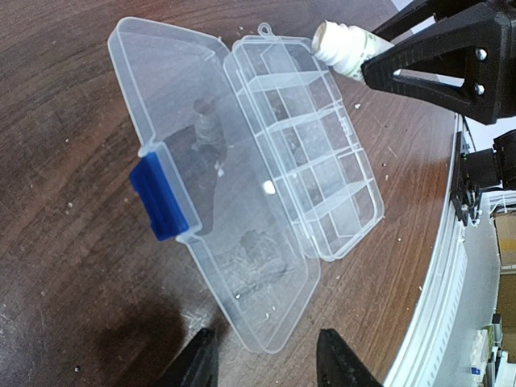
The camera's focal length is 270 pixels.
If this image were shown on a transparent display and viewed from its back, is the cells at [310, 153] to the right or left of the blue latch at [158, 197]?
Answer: Left.
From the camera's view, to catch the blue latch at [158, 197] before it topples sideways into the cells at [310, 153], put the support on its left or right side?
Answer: Right.
